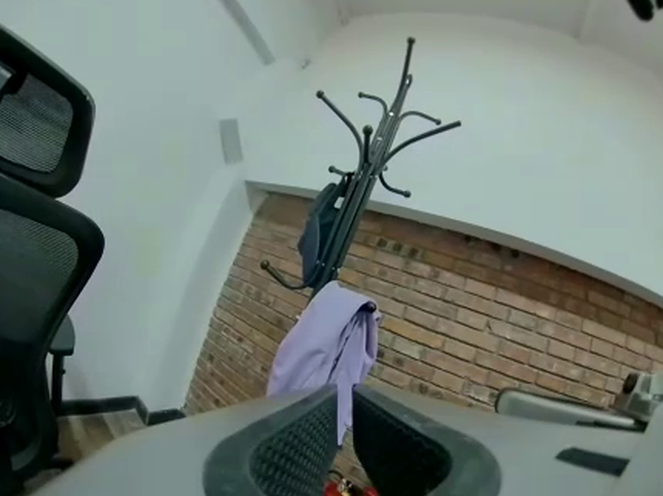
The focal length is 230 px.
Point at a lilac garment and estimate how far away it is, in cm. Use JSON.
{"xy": [327, 345], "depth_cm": 38.7}
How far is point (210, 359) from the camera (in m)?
1.079
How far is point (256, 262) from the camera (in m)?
1.116
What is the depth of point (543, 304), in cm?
66.0
